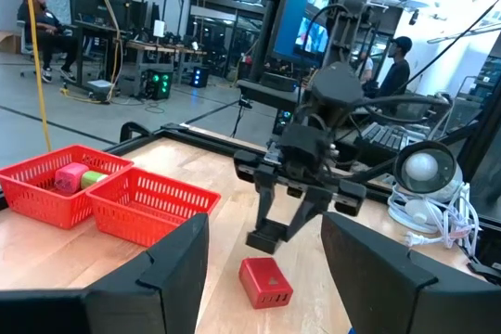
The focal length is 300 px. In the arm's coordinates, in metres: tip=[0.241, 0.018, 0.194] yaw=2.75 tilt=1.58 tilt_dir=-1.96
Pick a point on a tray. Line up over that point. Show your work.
Tray: pixel (160, 200)
Spot straight below the gripper: below the image
Offset right in the image ≈ -0.094 m
Offset up in the image ≈ 0.329 m
Image right, in the arm's axes = (cos(yaw), sin(yaw)) = (cos(2.75), sin(2.75)) = (-0.924, 0.382)
Image up, in the arm's axes = (-sin(yaw), cos(yaw)) = (-0.382, -0.924)
Move = offset right · image right + offset up · image up = -0.094 · (-0.924, 0.382) + 0.329 · (-0.382, -0.924) = (-0.039, -0.340) m
Goal = tip + move = (0.241, 0.018) + (-0.039, -0.340) = (0.202, -0.322) m
Length of the move = √((-0.039)² + (-0.340)²) = 0.342 m
Lined up to begin with (within 0.02 m)? 0.342 ≥ 0.02, so no
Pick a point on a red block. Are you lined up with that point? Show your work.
Red block: pixel (263, 280)
Spot straight below the gripper: below the image
Offset right in the image ≈ 0.062 m
Offset up in the image ≈ 0.187 m
Image right, in the arm's axes = (cos(yaw), sin(yaw)) = (cos(2.75), sin(2.75)) = (-0.924, 0.382)
Image up, in the arm's axes = (-sin(yaw), cos(yaw)) = (-0.382, -0.924)
Move = offset right · image right + offset up · image up = 0.062 · (-0.924, 0.382) + 0.187 · (-0.382, -0.924) = (-0.129, -0.149) m
Goal = tip + move = (0.241, 0.018) + (-0.129, -0.149) = (0.112, -0.131) m
Length of the move = √((-0.129)² + (-0.149)²) = 0.197 m
Lined up (within 0.02 m)? 0.197 ≥ 0.02, so no
